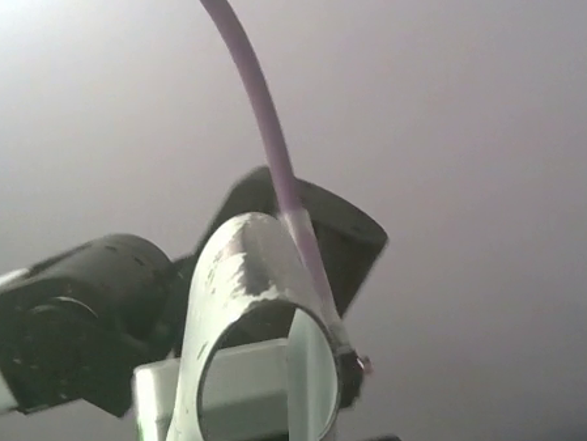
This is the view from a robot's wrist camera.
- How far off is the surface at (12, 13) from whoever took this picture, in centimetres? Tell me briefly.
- The surface at (12, 13) is at a depth of 54.7 centimetres.
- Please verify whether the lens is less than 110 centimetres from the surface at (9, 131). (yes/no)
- yes
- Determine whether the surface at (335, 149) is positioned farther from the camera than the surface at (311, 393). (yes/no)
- yes
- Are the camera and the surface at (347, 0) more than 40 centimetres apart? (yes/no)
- yes
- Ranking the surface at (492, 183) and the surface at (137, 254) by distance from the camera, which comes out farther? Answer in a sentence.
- Between the surface at (492, 183) and the surface at (137, 254), the object deeper in the scene is the surface at (492, 183).
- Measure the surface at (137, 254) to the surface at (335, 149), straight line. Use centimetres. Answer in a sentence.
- The Euclidean distance from the surface at (137, 254) to the surface at (335, 149) measures 34.2 centimetres.
